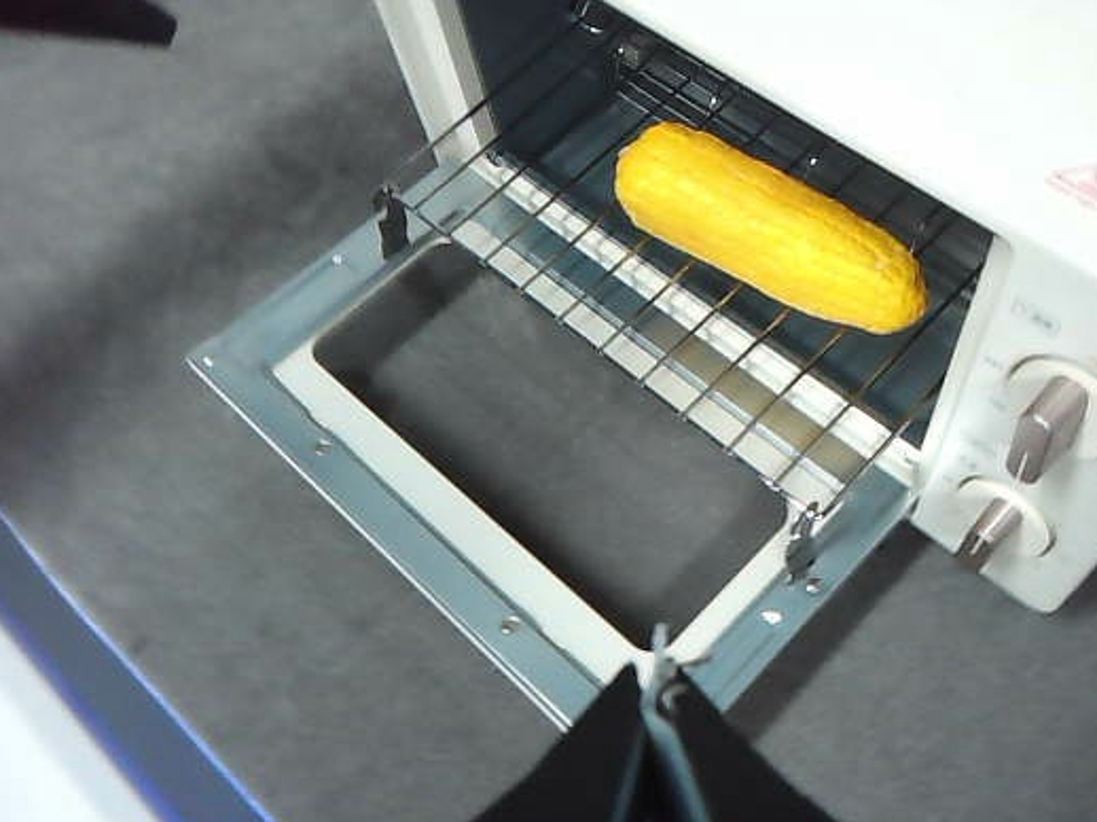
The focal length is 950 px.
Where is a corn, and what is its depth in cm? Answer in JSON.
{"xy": [765, 221], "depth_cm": 35.6}
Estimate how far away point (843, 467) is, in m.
0.40
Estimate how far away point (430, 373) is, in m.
0.49
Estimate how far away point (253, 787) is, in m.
0.40
